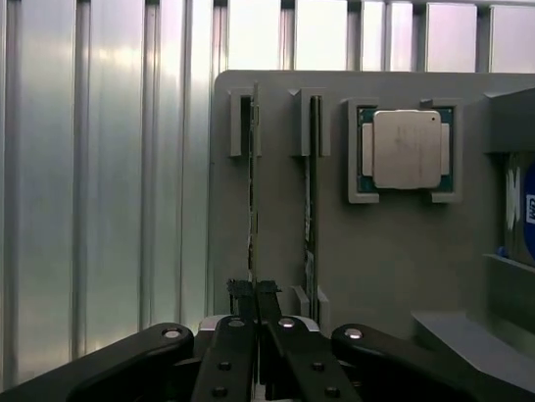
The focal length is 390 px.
the square silver-capped processor at (x=407, y=134)_width ... 0.037 metres
viewer distance to the square silver-capped processor at (x=407, y=134) ... 0.209 metres
